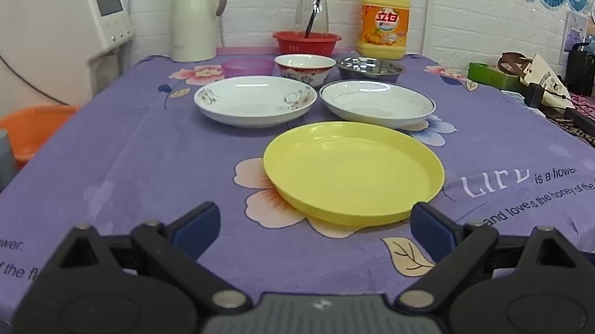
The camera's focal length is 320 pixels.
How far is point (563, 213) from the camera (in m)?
0.265
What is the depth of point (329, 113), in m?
0.484
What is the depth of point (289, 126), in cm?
42.9
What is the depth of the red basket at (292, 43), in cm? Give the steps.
Real size ≈ 14.6 cm
Edge pixels: (278, 41), (334, 45)
Apparent size = sqrt((334 - 278)^2 + (45 - 41)^2) = 56 px
Depth = focal length * real size / apparent size = 320 * 14.6 / 56 = 83.4 cm
